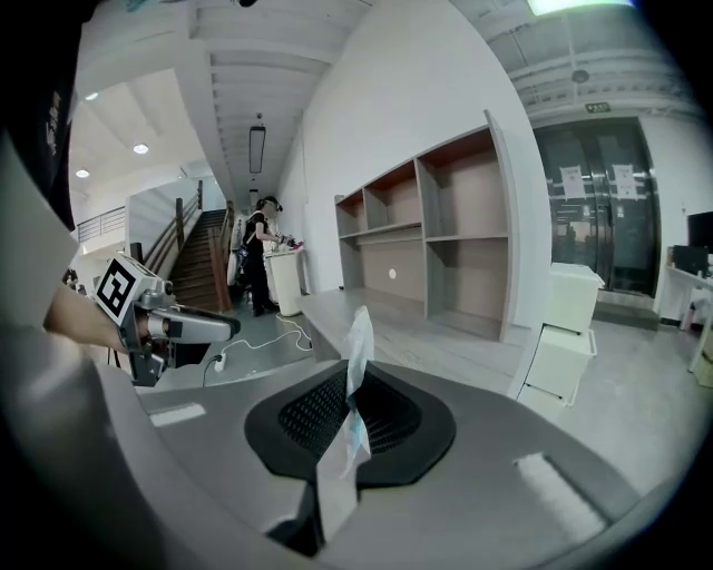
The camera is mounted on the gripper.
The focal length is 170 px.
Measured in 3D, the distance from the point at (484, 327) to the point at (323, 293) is 0.860 m.
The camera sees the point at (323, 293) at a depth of 1.042 m.
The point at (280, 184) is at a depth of 3.045 m.
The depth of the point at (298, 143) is 1.801 m.
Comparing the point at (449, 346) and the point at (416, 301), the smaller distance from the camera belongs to the point at (449, 346).
